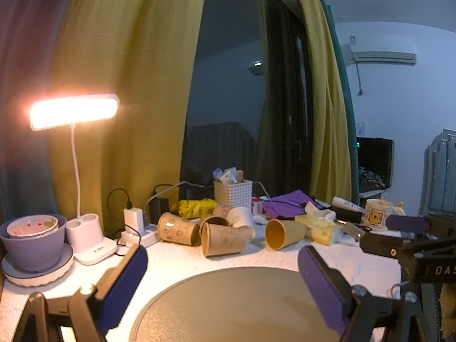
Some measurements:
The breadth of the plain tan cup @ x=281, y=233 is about 5.9 cm.
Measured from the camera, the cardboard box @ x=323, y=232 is 44.2 cm away.
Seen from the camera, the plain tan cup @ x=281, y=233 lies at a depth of 44.4 cm.
